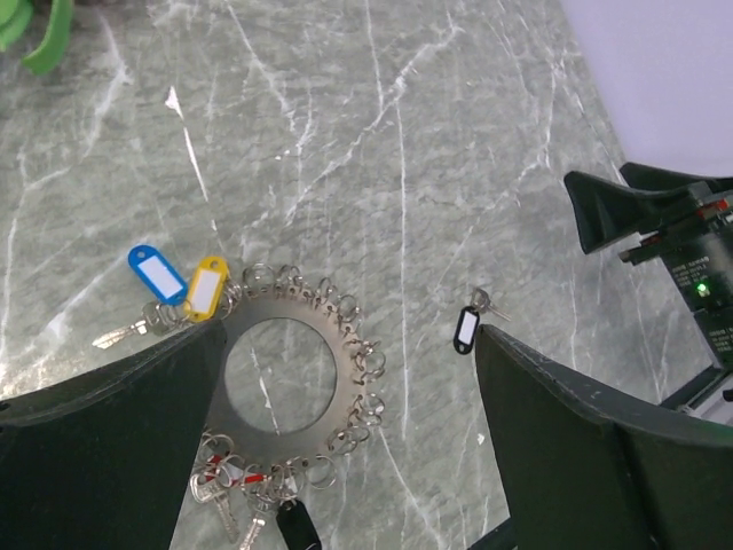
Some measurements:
If I draw an arrow from the blue-tagged key at (151, 266) to the gripper, does it point left or right? -> Right.
Would the black-tagged key at (466, 327) have to move rightward in the image to sit directly above or below the yellow-tagged key at (212, 272)? -> No.
If this photo were flipped top to bottom, would the black-tagged key at (466, 327) appear to the left or right of the yellow-tagged key at (212, 272)? -> Right.
